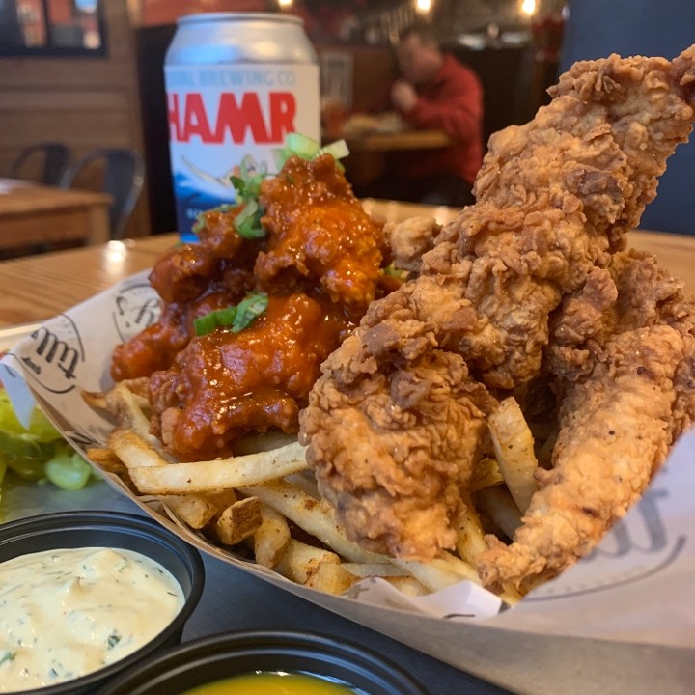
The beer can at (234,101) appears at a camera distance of 55 cm.
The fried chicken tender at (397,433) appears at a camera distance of 33 cm.
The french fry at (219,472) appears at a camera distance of 37 cm.
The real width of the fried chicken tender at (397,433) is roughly 5 cm.
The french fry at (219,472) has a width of 1 cm.
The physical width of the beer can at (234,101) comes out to 8 cm.
